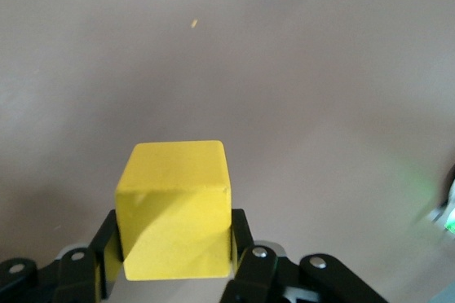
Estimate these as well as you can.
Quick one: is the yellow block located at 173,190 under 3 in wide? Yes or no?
Yes.
